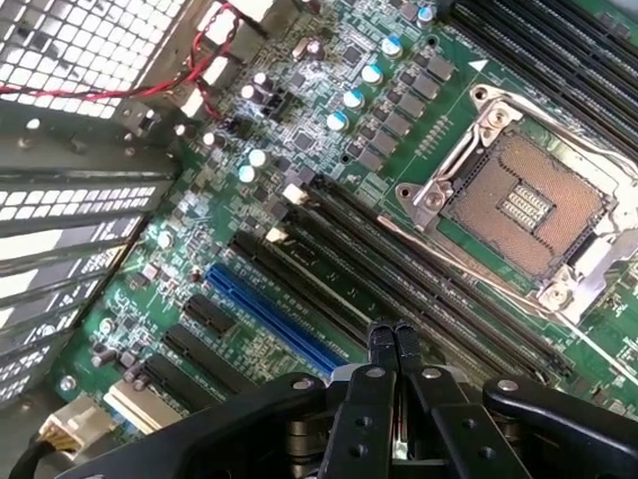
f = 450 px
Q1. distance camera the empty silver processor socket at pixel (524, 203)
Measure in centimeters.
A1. ~20.1 centimeters

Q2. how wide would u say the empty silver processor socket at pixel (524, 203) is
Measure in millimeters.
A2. ~58 millimeters

